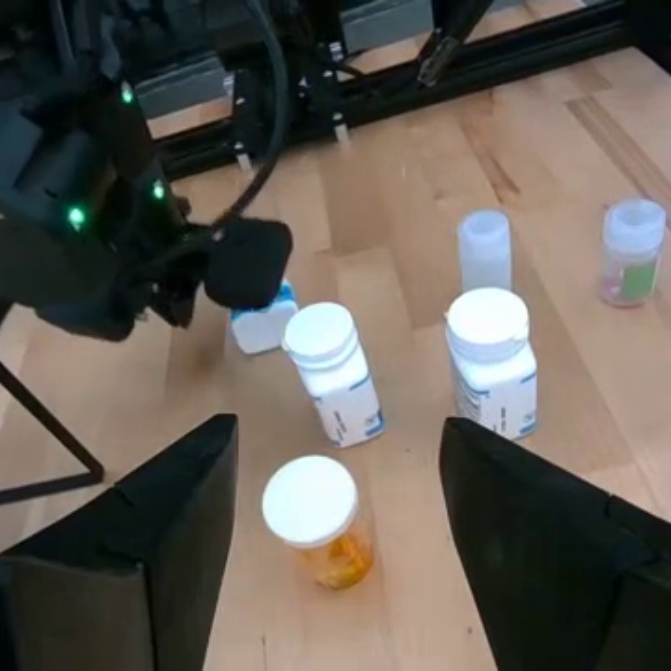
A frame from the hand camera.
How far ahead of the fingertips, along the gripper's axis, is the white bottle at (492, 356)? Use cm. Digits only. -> 18.5
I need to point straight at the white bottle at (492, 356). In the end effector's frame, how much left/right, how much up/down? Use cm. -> 9.1 to the right, 5.4 down
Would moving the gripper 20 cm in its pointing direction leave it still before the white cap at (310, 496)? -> No.
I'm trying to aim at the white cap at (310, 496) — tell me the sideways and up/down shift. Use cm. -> 0.0 to the left, 11.1 down
